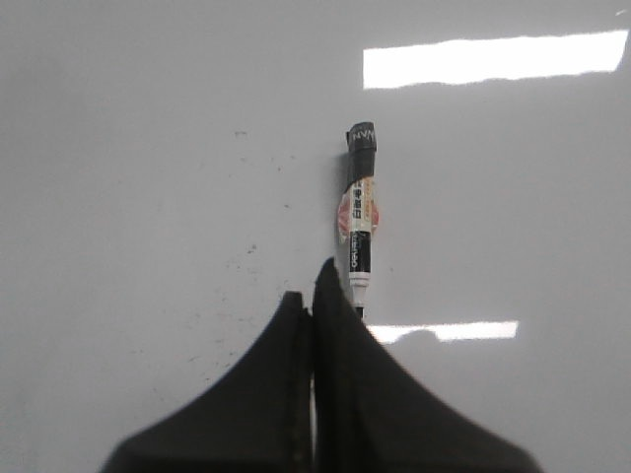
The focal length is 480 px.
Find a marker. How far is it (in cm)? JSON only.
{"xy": [360, 138], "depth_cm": 34.7}
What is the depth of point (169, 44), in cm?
40.1
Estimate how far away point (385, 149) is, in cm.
37.5
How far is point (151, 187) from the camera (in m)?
0.367
